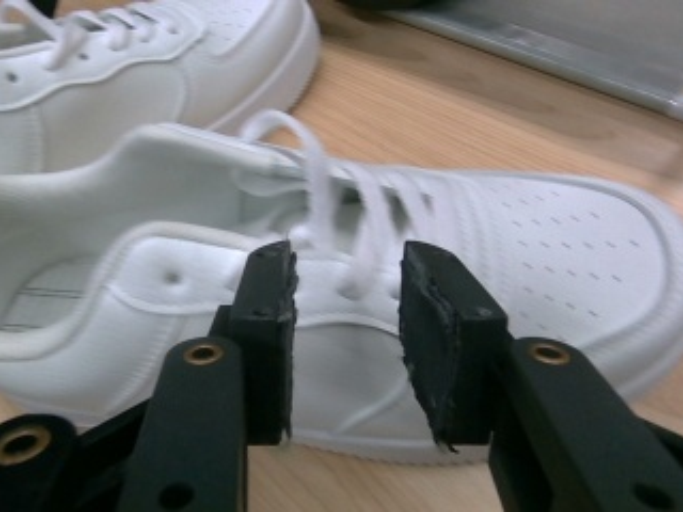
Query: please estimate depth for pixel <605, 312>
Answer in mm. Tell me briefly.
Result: Pixel <605, 312> is at a depth of 132mm.
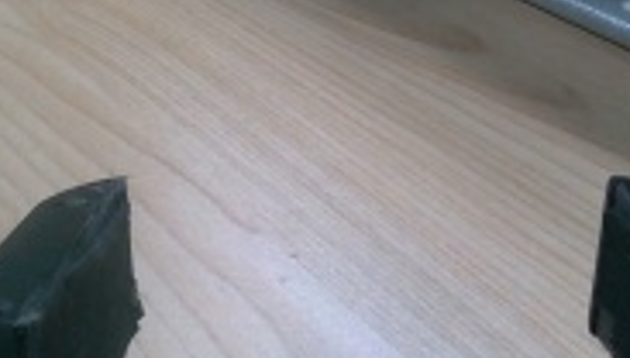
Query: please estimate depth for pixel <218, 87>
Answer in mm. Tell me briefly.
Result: Pixel <218, 87> is at a depth of 242mm.
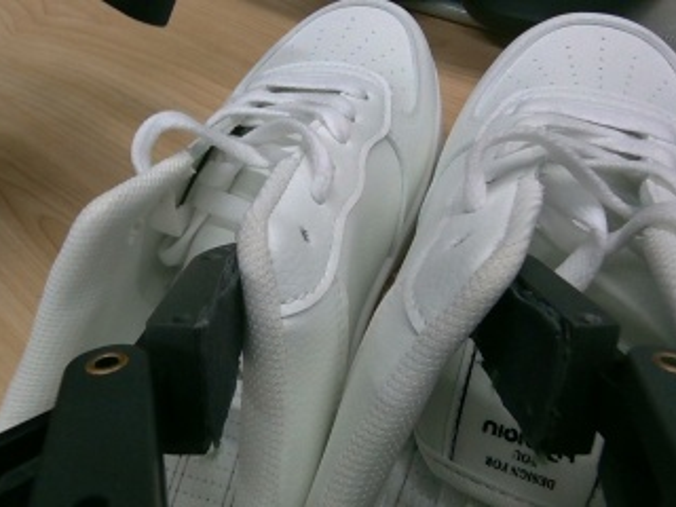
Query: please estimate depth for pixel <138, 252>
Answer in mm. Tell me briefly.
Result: Pixel <138, 252> is at a depth of 122mm.
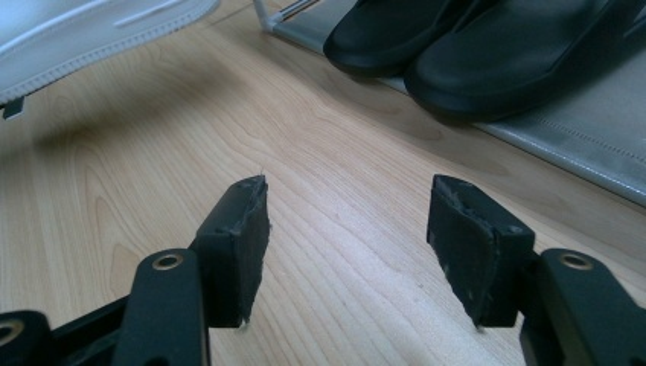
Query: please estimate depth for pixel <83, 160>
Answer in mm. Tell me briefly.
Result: Pixel <83, 160> is at a depth of 304mm.
